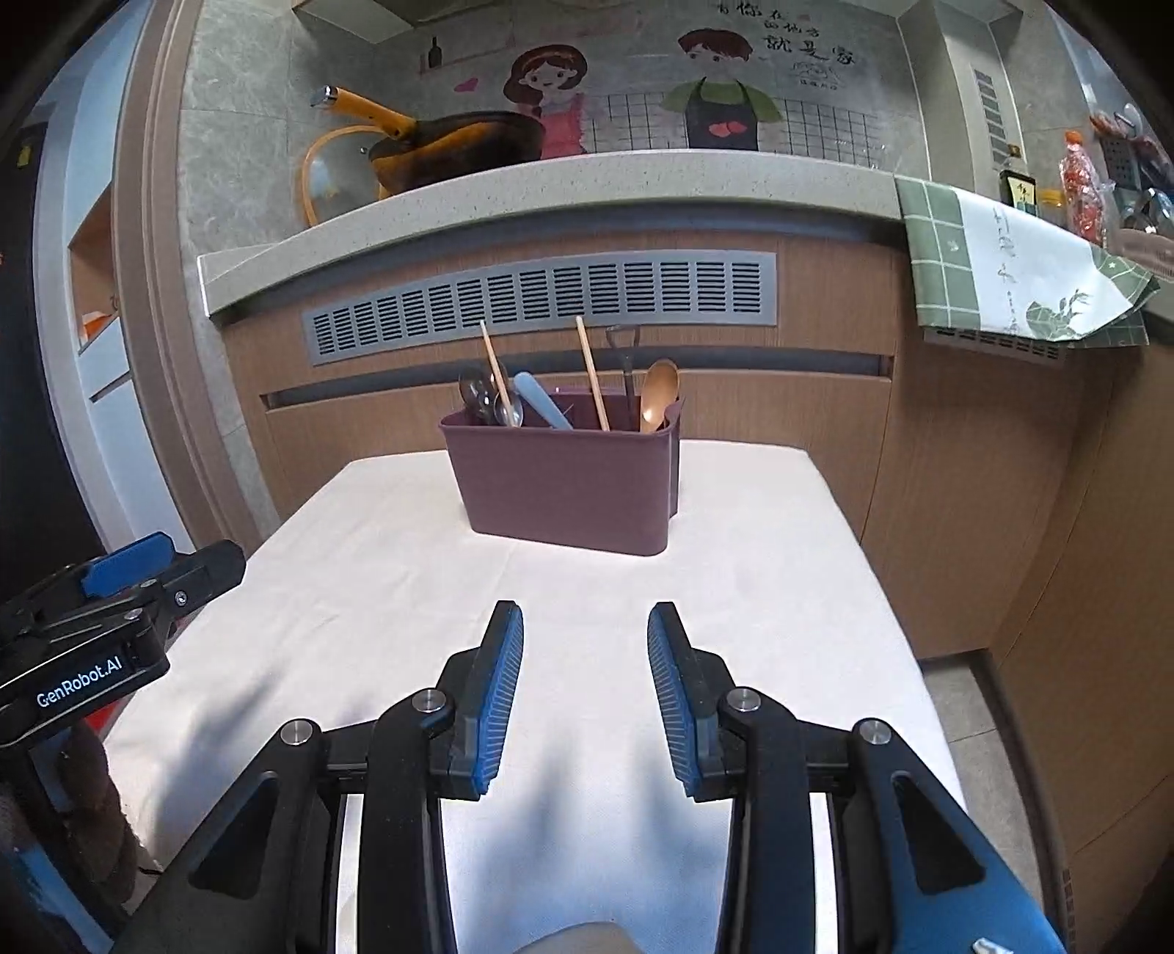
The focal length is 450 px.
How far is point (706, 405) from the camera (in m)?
0.490
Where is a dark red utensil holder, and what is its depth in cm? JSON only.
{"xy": [588, 488], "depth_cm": 33.3}
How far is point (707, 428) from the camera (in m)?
0.503
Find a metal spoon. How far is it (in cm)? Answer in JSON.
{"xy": [662, 382], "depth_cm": 34.5}
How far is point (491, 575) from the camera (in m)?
0.346
